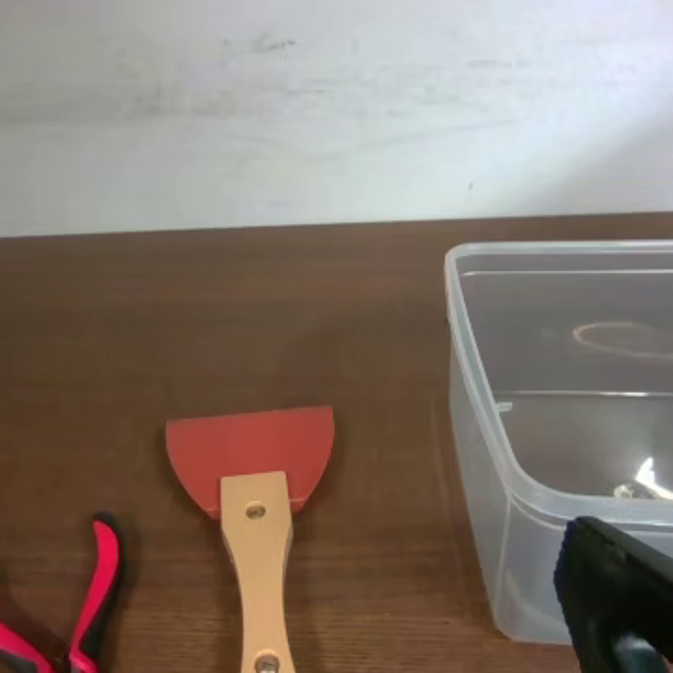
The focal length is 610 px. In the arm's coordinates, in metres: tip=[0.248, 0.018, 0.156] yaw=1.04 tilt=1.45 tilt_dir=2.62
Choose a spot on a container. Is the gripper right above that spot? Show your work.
Container: pixel (660, 361)
Where the gripper would land: below the image
Error right in the image ≈ 0.213 m
Error up in the image ≈ 0.220 m
Image right, in the arm's axes = (cos(yaw), sin(yaw)) = (cos(1.04), sin(1.04)) = (0.506, 0.862)
Image up, in the arm's axes = (-sin(yaw), cos(yaw)) = (-0.862, 0.506)
Move = error right × image right + error up × image up = 0.213 × (0.506, 0.862) + 0.220 × (-0.862, 0.506) = (-0.082, 0.295) m
Target = tip + move = (0.248, 0.018) + (-0.082, 0.295) = (0.166, 0.313) m
Distance to move = √((-0.082)² + 0.295²) = 0.306 m
Lined up (within 0.02 m)? 0.306 ≥ 0.02, so no
